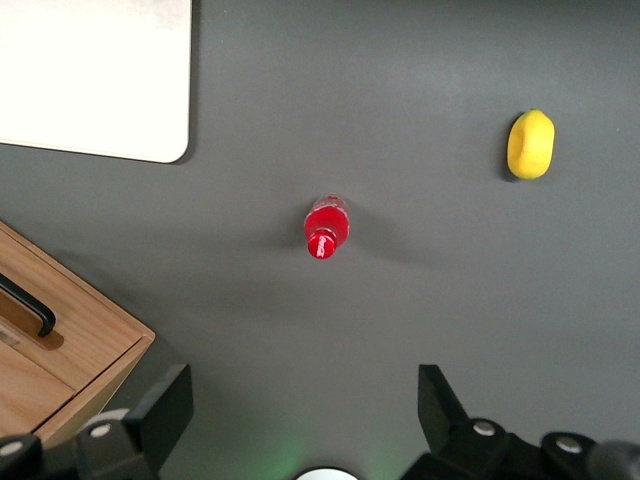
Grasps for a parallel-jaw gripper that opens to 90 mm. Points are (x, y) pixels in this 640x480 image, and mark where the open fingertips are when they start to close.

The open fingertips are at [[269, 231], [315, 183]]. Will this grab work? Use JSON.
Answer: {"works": false, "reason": "misses"}

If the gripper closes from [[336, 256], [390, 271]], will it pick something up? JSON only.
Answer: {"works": false, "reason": "finger_hits_object"}

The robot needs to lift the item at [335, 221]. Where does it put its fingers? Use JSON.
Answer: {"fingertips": [[289, 233], [359, 234]]}

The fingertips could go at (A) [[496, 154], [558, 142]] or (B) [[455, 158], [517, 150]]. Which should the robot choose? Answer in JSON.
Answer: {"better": "A", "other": "finger_hits_object"}

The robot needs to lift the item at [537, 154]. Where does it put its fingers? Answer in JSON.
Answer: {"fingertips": [[502, 174], [553, 119]]}

